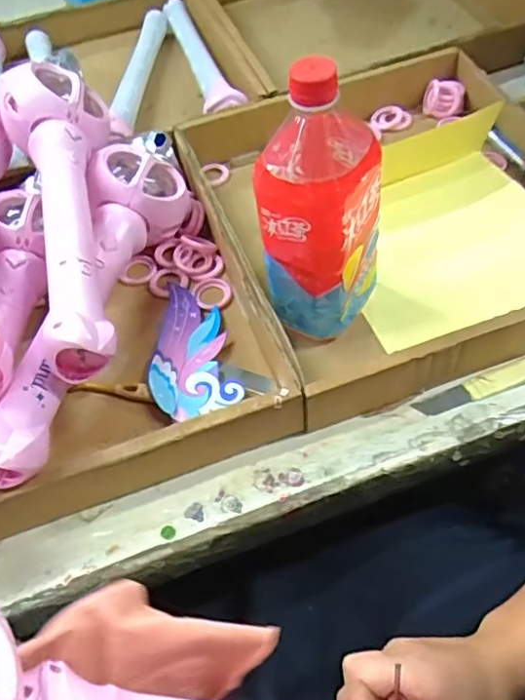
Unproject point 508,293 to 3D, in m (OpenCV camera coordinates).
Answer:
(0.227, -0.052, 0.546)

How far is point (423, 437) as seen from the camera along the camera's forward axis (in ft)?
1.53

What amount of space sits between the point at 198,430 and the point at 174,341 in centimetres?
12.4

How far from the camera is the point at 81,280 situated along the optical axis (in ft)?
1.40

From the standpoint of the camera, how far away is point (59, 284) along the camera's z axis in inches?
16.84

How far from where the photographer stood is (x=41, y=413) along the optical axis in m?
0.40

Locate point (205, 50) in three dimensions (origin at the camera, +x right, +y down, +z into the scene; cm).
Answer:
(-7.2, -37.6, 75.6)

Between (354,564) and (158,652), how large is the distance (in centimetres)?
28.8

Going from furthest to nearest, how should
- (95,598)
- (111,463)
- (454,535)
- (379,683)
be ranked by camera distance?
1. (454,535)
2. (111,463)
3. (379,683)
4. (95,598)

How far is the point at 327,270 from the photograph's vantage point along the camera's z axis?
44.4cm

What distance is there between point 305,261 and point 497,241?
0.799 ft

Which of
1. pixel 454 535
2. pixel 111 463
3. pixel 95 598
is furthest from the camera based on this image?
pixel 454 535

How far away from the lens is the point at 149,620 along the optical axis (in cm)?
27.9

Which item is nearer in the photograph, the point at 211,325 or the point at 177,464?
the point at 177,464

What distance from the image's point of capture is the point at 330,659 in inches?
19.30

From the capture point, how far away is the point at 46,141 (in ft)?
1.72

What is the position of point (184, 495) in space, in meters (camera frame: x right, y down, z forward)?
(-0.059, 0.111, 0.448)

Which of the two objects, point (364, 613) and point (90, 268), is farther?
point (364, 613)

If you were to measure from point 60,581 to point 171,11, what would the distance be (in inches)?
29.41

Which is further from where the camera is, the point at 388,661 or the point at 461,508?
the point at 461,508

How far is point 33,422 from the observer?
395mm

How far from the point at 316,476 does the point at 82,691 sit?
9.83 inches

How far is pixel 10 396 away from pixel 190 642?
212 millimetres
